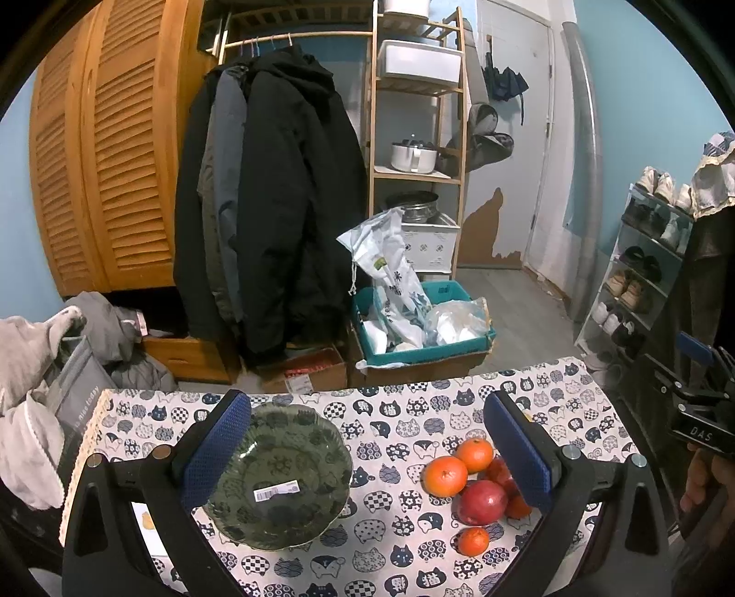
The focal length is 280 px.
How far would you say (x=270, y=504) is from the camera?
0.337 meters

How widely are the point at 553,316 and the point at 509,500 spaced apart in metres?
1.469

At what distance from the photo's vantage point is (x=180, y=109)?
1.453ft

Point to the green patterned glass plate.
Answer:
[276, 478]

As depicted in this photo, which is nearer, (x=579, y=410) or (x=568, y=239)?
(x=579, y=410)

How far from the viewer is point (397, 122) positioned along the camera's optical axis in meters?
0.919

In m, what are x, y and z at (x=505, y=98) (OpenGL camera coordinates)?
(0.805, 1.220, -1.135)

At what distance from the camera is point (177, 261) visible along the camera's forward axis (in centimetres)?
59.4

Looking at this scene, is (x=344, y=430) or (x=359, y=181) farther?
(x=359, y=181)

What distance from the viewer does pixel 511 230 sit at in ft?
5.740

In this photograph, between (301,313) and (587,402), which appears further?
(301,313)

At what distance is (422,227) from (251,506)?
821 mm

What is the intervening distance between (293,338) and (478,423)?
721 millimetres

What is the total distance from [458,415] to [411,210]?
692 millimetres

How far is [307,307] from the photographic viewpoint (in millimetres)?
757

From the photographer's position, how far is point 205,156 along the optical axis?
0.497 meters

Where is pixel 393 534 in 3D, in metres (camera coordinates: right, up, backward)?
(0.038, -0.302, -0.290)

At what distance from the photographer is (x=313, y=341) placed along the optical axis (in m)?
0.988
